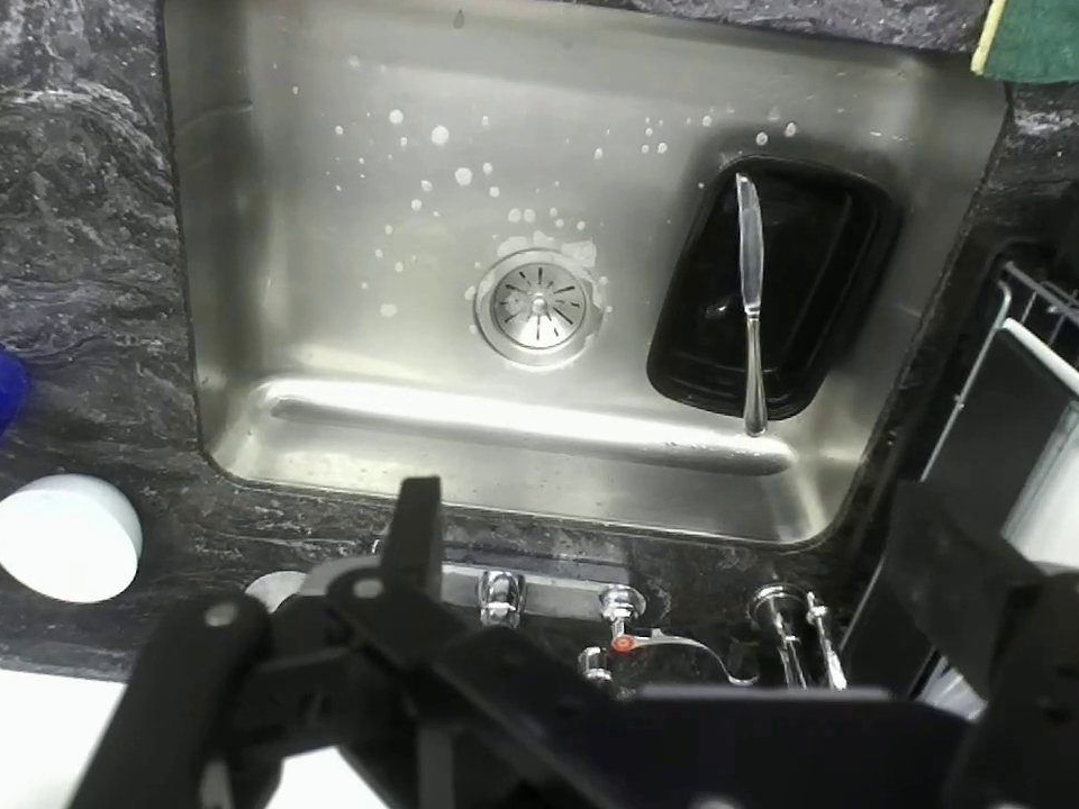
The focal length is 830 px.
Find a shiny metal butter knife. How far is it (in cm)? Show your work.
Position in the image: (751, 264)
Opposite edges: (748, 177), (757, 436)
Span in the image = √((757 − 748)² + (436 − 177)²) = 259 px
Physical span ≈ 23.5 cm
Depth = focal length × physical span ÷ span in the image = 830 × 23.5 ÷ 259 = 75.3 cm
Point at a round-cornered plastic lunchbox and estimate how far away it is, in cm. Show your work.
Position in the image: (815, 264)
Opposite edges: (717, 413), (823, 168)
Span in the image = √((823 − 717)² + (413 − 168)²) = 267 px
Physical span ≈ 23.1 cm
Depth = focal length × physical span ÷ span in the image = 830 × 23.1 ÷ 267 = 71.8 cm
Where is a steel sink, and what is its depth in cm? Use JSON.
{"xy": [306, 270], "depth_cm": 74.7}
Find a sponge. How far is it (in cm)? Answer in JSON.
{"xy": [1070, 39], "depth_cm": 46.7}
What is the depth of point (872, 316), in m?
0.691
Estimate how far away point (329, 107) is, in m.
0.670
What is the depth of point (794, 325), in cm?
72.5
